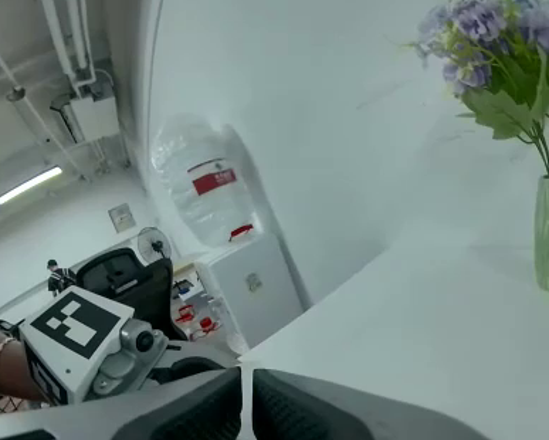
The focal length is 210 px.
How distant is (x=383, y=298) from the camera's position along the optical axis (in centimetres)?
29.9

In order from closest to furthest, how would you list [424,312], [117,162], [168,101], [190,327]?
[424,312], [190,327], [168,101], [117,162]

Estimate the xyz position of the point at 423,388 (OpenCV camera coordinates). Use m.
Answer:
(0.141, 0.141, 0.138)

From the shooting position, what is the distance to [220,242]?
0.818 m

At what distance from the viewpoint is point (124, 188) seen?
177.75 inches

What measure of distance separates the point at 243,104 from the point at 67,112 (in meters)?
2.950

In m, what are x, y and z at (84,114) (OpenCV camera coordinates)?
(-2.403, -1.531, 2.135)

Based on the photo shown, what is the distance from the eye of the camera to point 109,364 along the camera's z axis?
0.109m

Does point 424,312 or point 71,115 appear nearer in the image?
point 424,312

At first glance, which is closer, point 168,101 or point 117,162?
point 168,101

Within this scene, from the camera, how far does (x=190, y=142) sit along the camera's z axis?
0.774 m

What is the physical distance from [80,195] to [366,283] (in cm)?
590.0

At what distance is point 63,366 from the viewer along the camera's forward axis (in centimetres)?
7.5

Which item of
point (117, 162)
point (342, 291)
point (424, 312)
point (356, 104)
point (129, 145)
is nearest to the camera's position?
point (424, 312)

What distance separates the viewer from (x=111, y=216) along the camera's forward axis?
4260 millimetres

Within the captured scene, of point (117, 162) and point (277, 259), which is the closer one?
point (277, 259)

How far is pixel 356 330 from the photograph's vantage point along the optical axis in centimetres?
25.5

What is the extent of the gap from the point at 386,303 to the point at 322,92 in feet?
1.522

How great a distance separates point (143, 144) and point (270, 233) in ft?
9.080

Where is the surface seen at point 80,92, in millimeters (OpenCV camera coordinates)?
(-2144, -1608, 1799)

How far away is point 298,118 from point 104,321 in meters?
0.604

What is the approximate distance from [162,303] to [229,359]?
0.957 m

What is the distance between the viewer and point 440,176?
1.147ft
